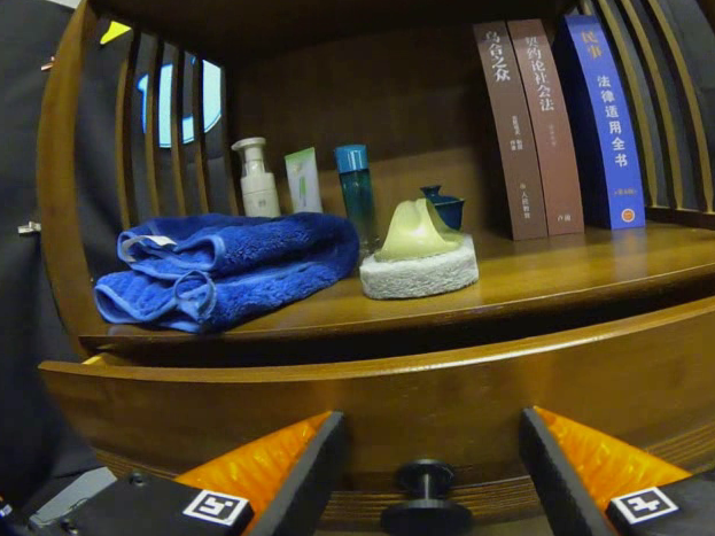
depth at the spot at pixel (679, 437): 4.3 in.
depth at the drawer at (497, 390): 4.9 in.
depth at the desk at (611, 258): 8.0 in.
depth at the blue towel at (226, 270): 9.1 in.
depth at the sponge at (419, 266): 8.1 in.
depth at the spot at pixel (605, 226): 12.2 in.
